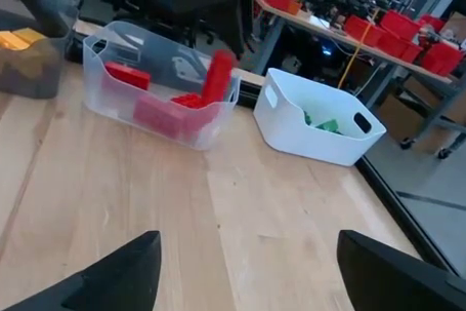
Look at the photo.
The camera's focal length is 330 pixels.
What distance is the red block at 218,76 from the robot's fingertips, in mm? roughly 339 mm
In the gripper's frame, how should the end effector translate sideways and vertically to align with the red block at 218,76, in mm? left by 9 mm and up by 39 mm
